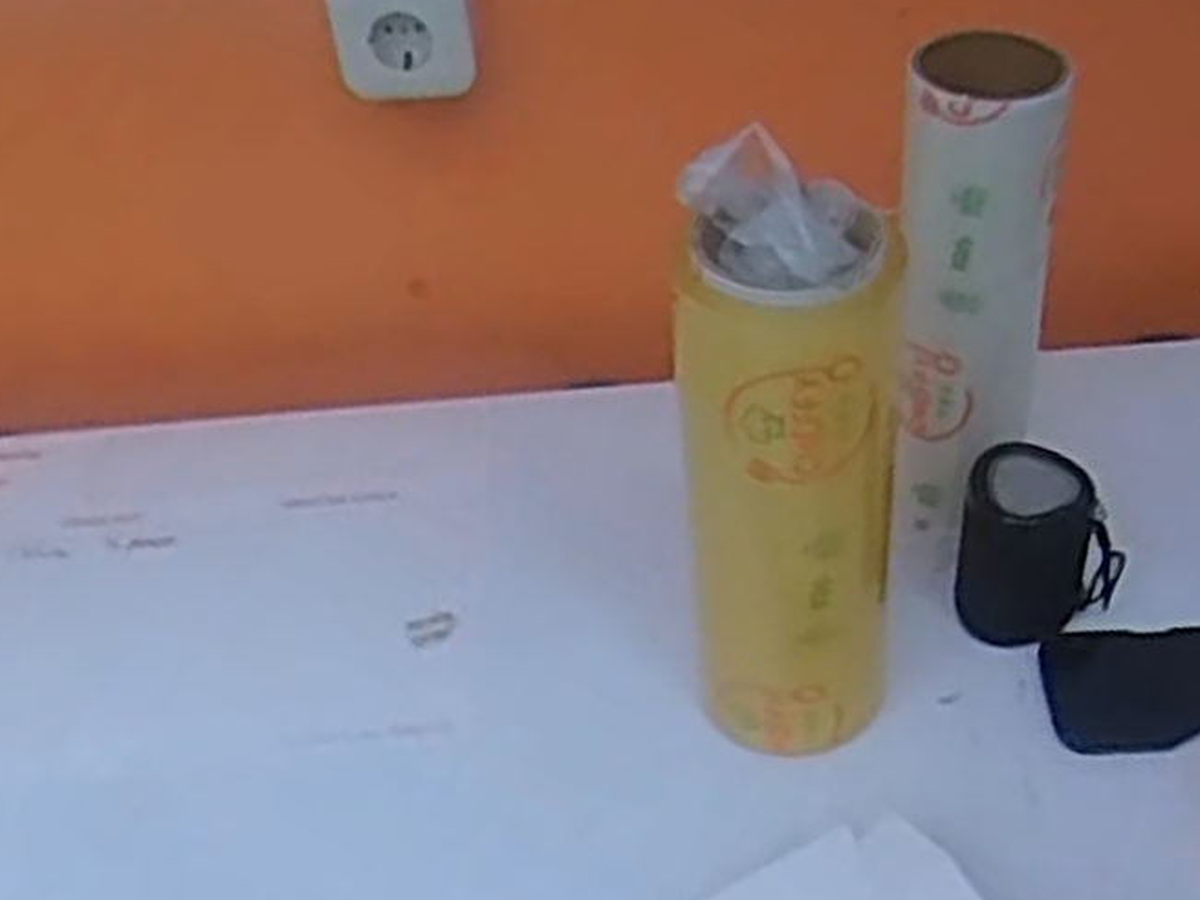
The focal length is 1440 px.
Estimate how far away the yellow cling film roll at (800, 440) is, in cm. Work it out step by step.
Endpoints: (761, 127), (761, 753)
True size: about 30.4 cm
Apparent size = 753 - 127 = 626 px
Depth = focal length * true size / apparent size = 1440 * 30.4 / 626 = 69.9 cm
